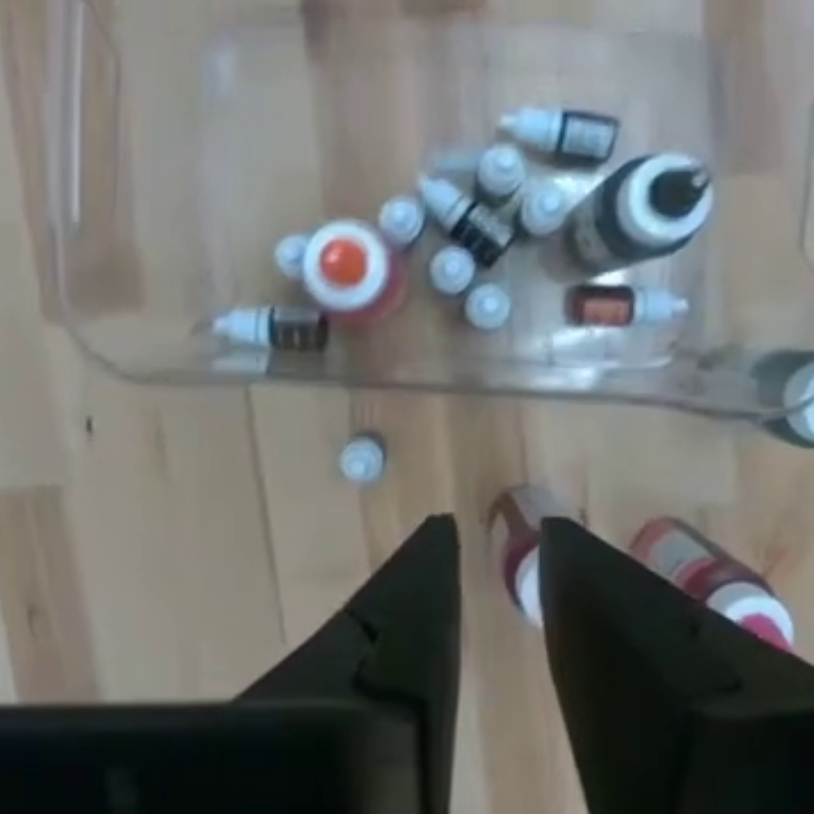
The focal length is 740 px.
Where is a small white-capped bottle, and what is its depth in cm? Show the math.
Position in the image: (575, 136)
Endpoints: (508, 133), (615, 141)
Span in the image = sqrt((615 - 508)^2 + (141 - 133)^2) = 107 px
Physical span ≈ 4.7 cm
Depth = focal length * physical span / span in the image = 740 * 4.7 / 107 = 32.5 cm
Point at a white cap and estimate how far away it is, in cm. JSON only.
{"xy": [453, 266], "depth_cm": 29.3}
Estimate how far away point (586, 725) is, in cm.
8.4
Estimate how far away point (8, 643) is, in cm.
35.5
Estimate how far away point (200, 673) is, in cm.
35.7
